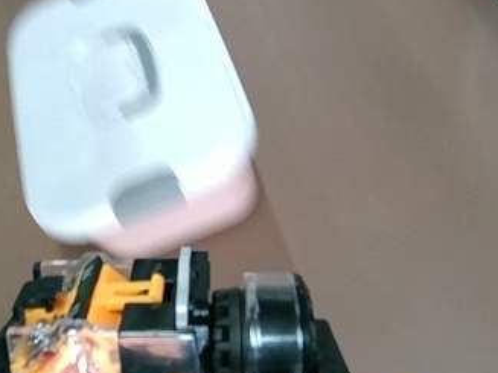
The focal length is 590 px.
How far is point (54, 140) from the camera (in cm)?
59.6
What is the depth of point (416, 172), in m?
0.653
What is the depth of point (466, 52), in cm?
71.9
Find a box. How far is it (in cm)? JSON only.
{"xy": [137, 134], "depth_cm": 57.0}
